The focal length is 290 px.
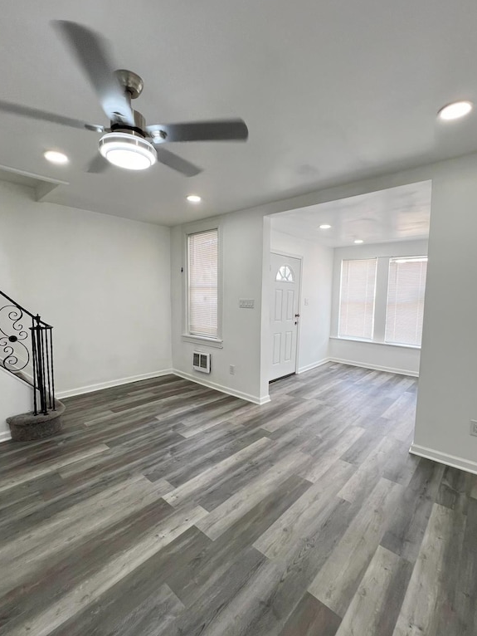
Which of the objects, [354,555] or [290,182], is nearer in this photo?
[354,555]

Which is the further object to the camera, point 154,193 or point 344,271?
point 344,271

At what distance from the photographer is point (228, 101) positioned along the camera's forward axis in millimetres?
1814

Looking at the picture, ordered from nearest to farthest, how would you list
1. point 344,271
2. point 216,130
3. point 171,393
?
1. point 216,130
2. point 171,393
3. point 344,271

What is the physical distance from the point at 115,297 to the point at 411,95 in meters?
4.28

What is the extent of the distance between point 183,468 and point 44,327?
228 cm

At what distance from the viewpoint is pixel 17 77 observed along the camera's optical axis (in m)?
1.64

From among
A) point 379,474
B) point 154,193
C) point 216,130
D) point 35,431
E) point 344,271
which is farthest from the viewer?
point 344,271

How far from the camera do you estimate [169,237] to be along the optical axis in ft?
17.4

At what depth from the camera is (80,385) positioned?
429cm

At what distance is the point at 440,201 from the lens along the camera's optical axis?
261 cm

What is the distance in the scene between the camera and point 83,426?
323cm

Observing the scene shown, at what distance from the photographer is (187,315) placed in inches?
203

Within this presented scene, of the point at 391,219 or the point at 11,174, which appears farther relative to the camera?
the point at 391,219

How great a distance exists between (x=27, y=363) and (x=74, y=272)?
137 centimetres

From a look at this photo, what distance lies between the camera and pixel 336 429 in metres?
3.26

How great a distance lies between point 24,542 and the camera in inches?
67.3

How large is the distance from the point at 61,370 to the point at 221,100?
12.9 ft

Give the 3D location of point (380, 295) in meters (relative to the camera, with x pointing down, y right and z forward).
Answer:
(-0.43, 2.87, 5.89)

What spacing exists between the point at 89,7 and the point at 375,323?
6008 millimetres

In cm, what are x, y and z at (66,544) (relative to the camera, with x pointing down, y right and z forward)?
(138, -104, 170)

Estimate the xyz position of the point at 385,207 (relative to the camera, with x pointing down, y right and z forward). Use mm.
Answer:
(-1301, 1733, 3475)

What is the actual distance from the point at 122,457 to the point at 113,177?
9.13ft
